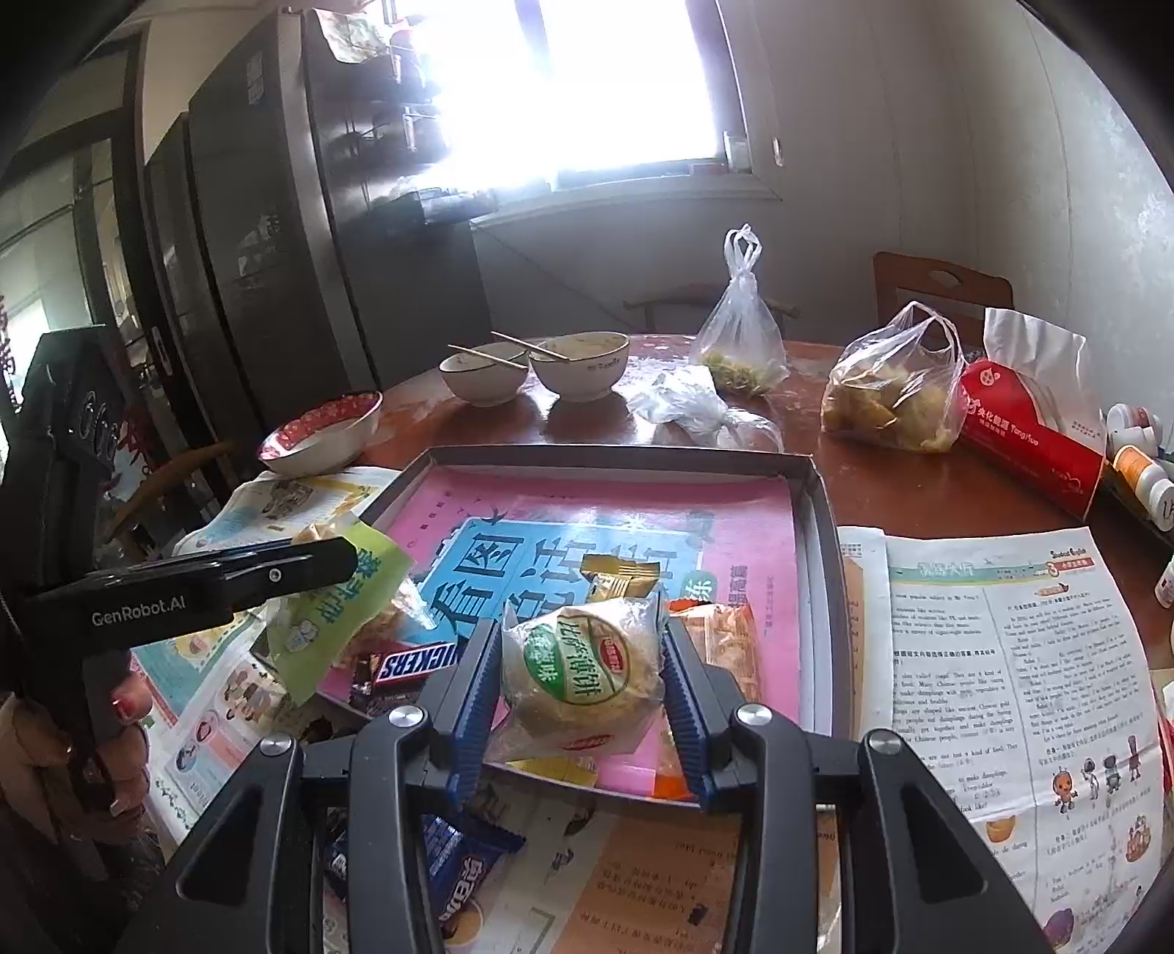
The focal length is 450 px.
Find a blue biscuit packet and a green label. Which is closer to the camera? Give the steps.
Blue biscuit packet: pixel (467, 853), depth: about 13.5 cm
Green label: pixel (577, 664), depth: about 10.5 cm
Compare the depths: 10.5 < 13.5
Answer: green label
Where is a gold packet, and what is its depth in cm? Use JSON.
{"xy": [613, 577], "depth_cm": 21.0}
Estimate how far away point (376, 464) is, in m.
0.446
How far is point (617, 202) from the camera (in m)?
1.026
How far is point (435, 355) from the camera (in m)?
1.103
